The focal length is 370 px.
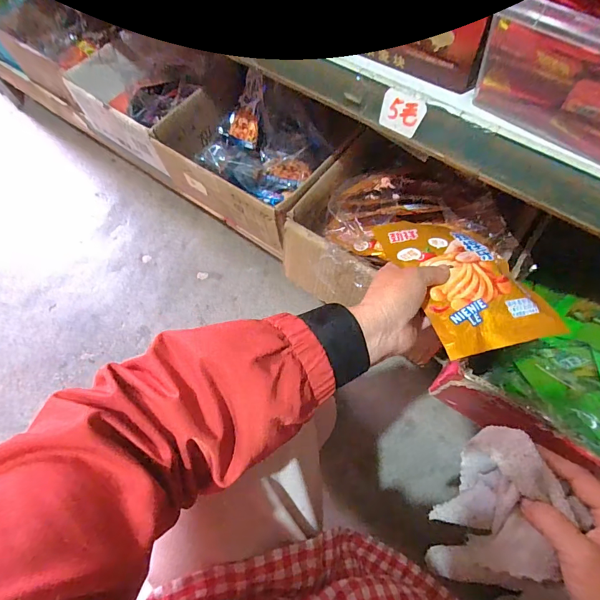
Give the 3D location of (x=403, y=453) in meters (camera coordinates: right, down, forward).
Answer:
(0.192, 0.284, 0.683)

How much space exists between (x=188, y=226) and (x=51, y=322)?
1.226 feet

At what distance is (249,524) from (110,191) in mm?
937

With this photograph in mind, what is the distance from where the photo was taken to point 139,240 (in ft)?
2.96

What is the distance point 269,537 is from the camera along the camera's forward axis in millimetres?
308

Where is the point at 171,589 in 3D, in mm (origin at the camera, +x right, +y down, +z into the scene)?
(-100, 225, 287)

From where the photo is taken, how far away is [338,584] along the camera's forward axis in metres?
0.32

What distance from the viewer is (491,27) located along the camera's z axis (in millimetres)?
293

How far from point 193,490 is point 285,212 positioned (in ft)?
1.26

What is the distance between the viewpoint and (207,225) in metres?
0.89

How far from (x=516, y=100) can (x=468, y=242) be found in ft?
0.45

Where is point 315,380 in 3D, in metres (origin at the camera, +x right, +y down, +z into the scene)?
(0.012, 0.059, 0.269)

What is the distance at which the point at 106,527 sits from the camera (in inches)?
6.72

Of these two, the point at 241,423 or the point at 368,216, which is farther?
the point at 368,216

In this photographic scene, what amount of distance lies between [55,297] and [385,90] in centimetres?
83.4

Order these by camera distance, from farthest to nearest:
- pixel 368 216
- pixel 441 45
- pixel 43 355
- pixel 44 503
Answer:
pixel 43 355
pixel 368 216
pixel 441 45
pixel 44 503

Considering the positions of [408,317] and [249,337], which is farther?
[408,317]

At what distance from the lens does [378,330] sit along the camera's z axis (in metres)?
0.29

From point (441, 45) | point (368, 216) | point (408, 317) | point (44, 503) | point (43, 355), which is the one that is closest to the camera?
point (44, 503)

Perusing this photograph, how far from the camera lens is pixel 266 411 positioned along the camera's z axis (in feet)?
0.80

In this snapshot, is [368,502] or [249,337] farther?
[368,502]

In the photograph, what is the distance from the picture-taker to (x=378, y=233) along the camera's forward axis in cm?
40.7

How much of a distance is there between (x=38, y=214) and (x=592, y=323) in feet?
3.95
